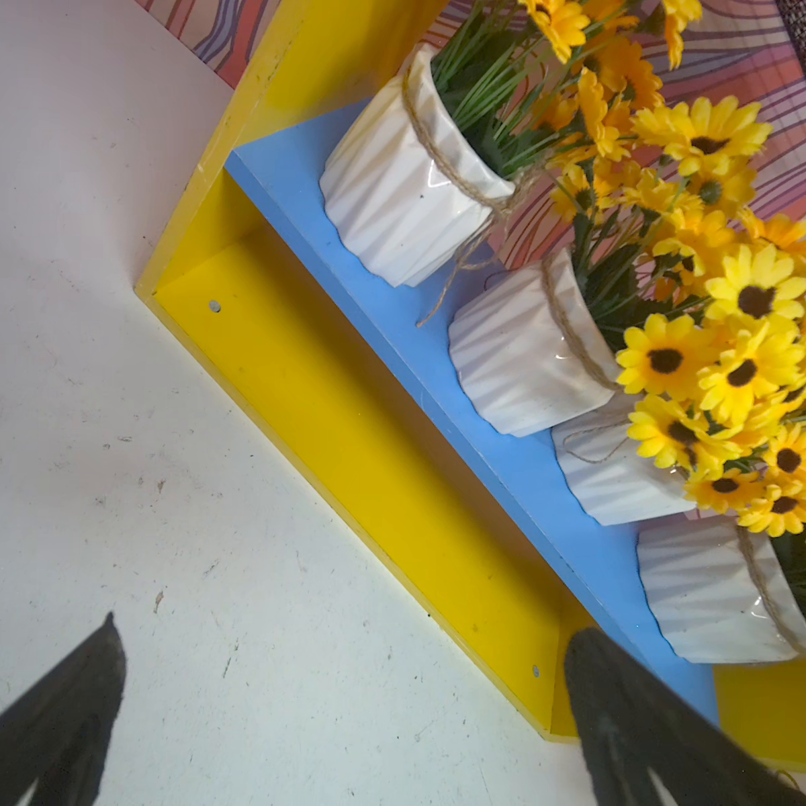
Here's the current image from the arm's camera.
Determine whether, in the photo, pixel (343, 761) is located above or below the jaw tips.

below

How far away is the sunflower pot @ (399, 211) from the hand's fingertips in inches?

7.3in

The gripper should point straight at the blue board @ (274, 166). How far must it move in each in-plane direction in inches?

1.4in left, then 3.2in up

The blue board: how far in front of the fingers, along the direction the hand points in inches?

8.1in

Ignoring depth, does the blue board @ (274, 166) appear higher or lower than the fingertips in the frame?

higher

